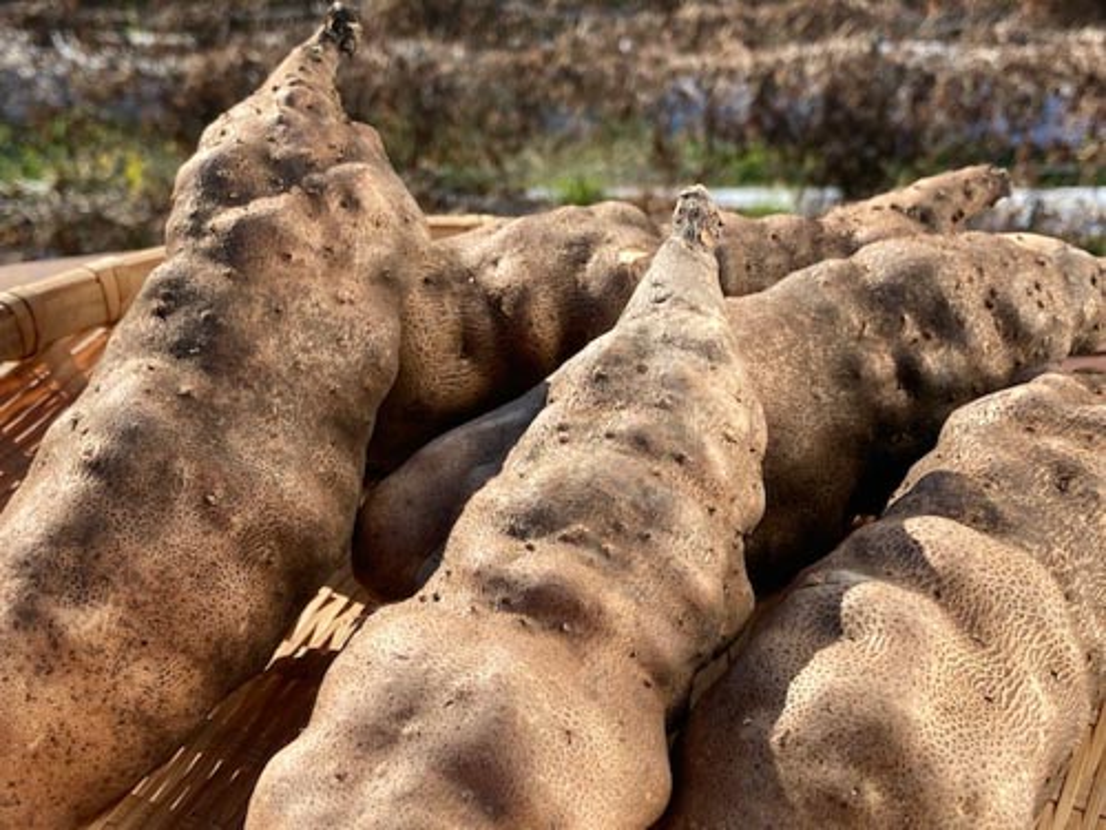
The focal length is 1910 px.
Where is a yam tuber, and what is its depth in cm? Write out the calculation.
Pixel: (591, 282)
Opposite edges: (401, 357), (1003, 171)
Apparent span = sqrt((1003 - 401)^2 + (357 - 171)^2) = 630 px
Actual span ≈ 19.0 cm
Depth = focal length * actual span / apparent span = 1910 * 19.0 / 630 = 57.6 cm
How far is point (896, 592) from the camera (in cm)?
46.4
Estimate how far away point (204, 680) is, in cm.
47.9
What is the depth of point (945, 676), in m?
0.449
